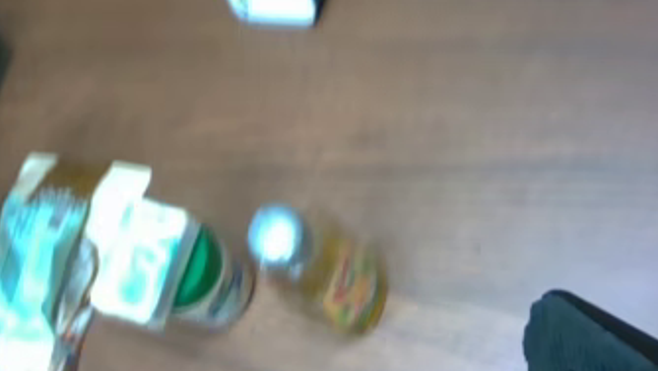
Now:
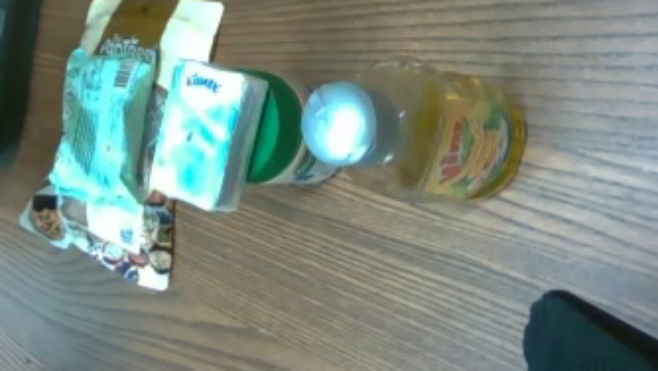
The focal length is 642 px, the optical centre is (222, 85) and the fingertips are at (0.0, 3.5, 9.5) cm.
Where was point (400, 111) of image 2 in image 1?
[315, 231]
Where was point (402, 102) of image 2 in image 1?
[315, 227]
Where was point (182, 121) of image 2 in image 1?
[129, 245]
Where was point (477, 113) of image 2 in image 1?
[358, 257]
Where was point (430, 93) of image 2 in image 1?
[331, 227]
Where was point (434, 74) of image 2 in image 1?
[332, 218]
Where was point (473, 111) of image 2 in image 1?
[356, 254]
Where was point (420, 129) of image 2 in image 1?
[325, 250]
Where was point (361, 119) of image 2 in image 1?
[291, 229]
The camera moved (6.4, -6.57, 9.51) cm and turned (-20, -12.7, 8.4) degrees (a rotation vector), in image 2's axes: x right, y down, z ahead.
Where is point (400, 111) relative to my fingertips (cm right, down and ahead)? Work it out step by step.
Match in image 1: (315, 231)
Lens distortion: small
Corrected for the turn = (315, 231) rotated by (20, 12.7, -8.4) degrees = (471, -21)
Disparity in y = -21 − 111 = -132 px
Pixels from centre = -21 − 85 = -106 px
Depth = (focal length × move down − pixels from centre × move ahead) / disparity = (642 × (-6.57) − (-106) × 9.51) / (-132) = (-4217.94 − (-1008.06)) / (-132) = -3209.88 / (-132) = 24.3 cm
Right of the camera = (x − centre x) × depth / focal length = (400 − 222) × 24.3 / 642 = 6.7 cm
Down from the camera = (y − centre y) × depth / focal length = (111 − 85) × 24.3 / 642 = 1.0 cm
From the fingertips = (right, down, depth) − fingertips = (6.7, 1.0, 24.3) − (0.0, 3.5, 9.5) = (6.7, -2.5, 14.8) cm
Would the fingertips close on that exact spot? no
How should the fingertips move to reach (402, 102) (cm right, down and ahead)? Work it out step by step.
Match in image 1: (315, 227)
Lens distortion: small
Corrected for the turn = (315, 227) rotated by (20, 12.7, -8.4) degrees = (471, -25)
Disparity in y = -25 − 102 = -127 px
Pixels from centre = -25 − 85 = -110 px
Depth = (focal length × move down − pixels from centre × move ahead) / disparity = (642 × (-6.57) − (-110) × 9.51) / (-127) = (-4217.94 − (-1046.1)) / (-127) = -3171.84 / (-127) = 25.0 cm
Right of the camera = (x − centre x) × depth / focal length = (402 − 222) × 25.0 / 642 = 7.0 cm
Down from the camera = (y − centre y) × depth / focal length = (102 − 85) × 25.0 / 642 = 0.7 cm
From the fingertips = (right, down, depth) − fingertips = (7.0, 0.7, 25.0) − (0.0, 3.5, 9.5) = (7.0, -2.8, 15.5) cm
Would the fingertips close on that exact spot? no
